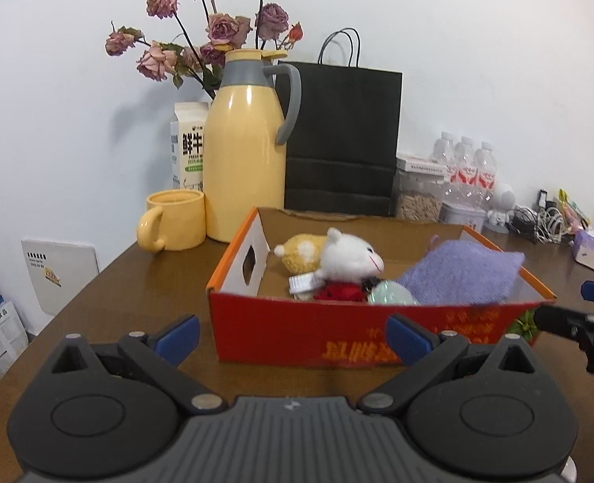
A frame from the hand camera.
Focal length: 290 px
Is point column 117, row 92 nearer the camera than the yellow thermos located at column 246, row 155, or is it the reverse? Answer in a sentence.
The yellow thermos located at column 246, row 155 is nearer.

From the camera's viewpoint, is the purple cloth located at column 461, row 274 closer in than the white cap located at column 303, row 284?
yes

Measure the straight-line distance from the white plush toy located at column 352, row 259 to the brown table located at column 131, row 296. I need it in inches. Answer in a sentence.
I'd say 9.9 inches.

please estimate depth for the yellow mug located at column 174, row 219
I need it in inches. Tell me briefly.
Roughly 15.9 inches from the viewpoint.

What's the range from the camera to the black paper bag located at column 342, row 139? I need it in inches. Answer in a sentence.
That's 21.5 inches.

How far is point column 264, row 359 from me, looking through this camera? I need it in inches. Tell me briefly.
Looks like 8.7 inches.

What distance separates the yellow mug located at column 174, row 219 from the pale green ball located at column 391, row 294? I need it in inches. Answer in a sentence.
They're about 12.6 inches apart.

